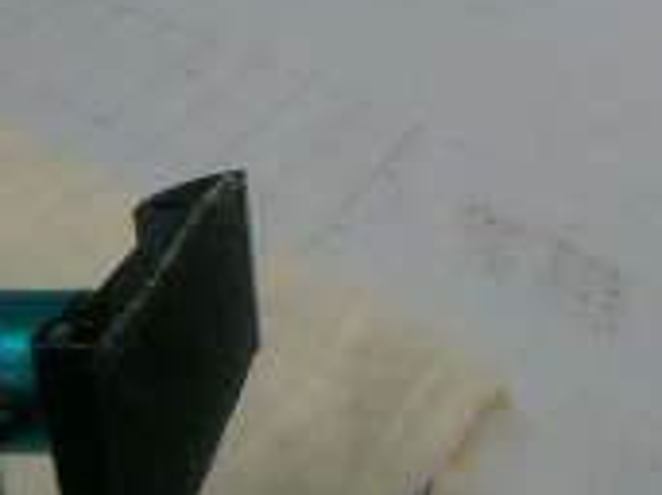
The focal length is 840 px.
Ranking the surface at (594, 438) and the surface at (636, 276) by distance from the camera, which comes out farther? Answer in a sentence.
The surface at (636, 276), it's more distant.
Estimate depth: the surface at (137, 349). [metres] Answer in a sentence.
The depth is 0.08 metres.
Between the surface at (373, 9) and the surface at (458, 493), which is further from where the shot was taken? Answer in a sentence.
The surface at (373, 9) sits farther back.
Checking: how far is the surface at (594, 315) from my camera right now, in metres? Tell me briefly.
Close to 0.20 metres.
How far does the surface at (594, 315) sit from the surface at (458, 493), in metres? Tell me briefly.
About 0.06 metres, straight-line.
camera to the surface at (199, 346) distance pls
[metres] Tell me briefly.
Roughly 0.09 metres.
